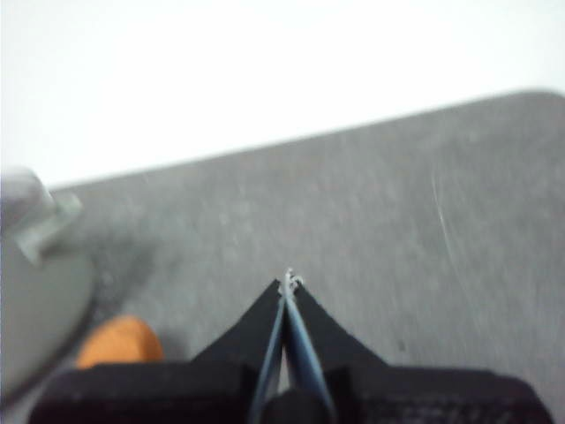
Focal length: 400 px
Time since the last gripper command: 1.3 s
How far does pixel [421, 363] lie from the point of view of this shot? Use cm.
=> Approx. 28.8 cm
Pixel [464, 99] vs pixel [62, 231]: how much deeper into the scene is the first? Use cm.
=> Approx. 39.7 cm
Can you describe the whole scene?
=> A grey surface fills most of the view, with a bright white background beyond its far edge. On the left are a blurry grey rounded object with something pale at its top and a smaller orange-brown object near it. The dark gripper reaches in from the bottom edge.
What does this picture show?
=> It shows a dark gripper over a grey surface, with a rounded orange-brown object and a larger grey rounded object on the left.
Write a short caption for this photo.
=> A gripper's view of a grey surface with a few objects at the left.
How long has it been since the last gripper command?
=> 1.3 s
